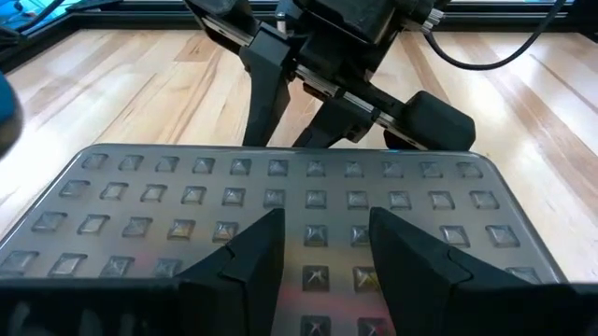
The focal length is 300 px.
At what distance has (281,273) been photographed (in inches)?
3.83

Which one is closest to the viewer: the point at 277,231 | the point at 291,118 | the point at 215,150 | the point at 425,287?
the point at 425,287

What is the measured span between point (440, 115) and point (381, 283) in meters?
0.11

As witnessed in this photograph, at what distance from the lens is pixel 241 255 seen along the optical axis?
7.0 cm

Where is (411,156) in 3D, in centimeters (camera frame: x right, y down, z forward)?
(5.8, -0.8, 16.0)

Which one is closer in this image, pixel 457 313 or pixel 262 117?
pixel 457 313

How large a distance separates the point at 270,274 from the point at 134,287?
48mm

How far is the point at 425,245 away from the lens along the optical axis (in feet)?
0.25

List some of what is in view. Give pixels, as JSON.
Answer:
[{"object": "lid", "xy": [317, 230]}]

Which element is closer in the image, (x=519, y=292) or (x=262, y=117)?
(x=519, y=292)

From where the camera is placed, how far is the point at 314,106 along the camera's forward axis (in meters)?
0.28

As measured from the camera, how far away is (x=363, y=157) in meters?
0.16

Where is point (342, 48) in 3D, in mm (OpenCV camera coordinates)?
(22, -67, 162)

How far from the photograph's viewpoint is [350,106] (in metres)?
0.17

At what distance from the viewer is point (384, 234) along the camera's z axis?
0.09 meters

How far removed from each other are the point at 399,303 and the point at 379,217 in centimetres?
2.6

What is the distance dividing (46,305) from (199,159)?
0.12 meters

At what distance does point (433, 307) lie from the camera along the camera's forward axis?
0.07m
